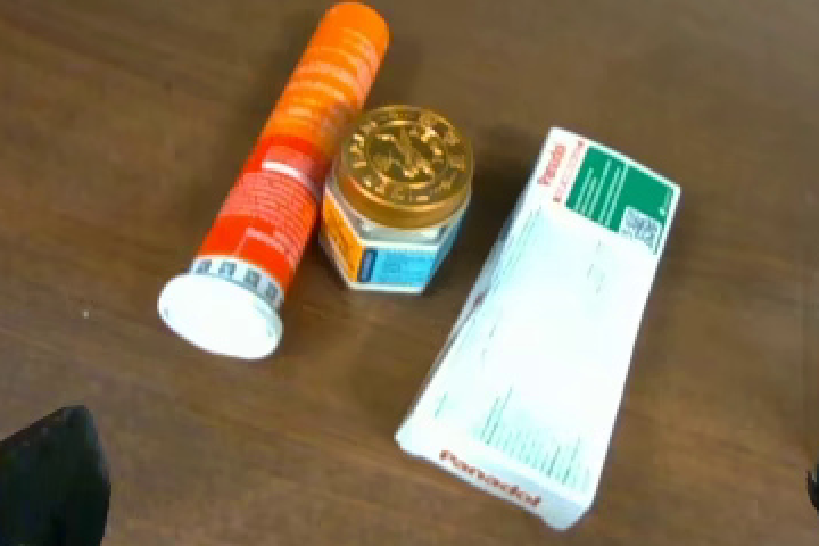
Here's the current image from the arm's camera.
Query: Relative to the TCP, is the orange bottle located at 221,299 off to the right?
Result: no
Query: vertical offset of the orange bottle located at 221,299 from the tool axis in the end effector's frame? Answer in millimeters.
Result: down: 42
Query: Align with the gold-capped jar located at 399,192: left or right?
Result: left
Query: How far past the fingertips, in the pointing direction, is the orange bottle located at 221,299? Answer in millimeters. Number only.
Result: 92
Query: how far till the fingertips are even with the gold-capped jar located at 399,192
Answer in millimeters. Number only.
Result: 111
